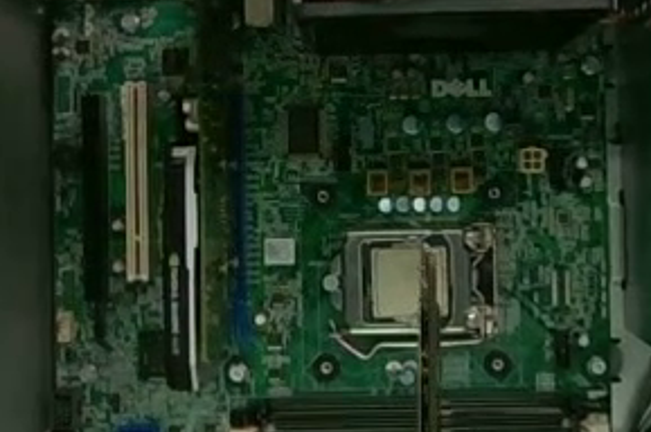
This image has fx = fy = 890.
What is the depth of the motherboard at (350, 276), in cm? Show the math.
Physical size ~ 24.6 cm
Endpoints: (57, 276), (613, 276)
Size in the image = 613 - 57 = 556 px
Depth = focal length * physical size / size in the image = 890 * 24.6 / 556 = 39.4 cm
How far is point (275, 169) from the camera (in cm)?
39.6
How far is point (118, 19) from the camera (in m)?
0.397
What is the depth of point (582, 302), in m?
0.393
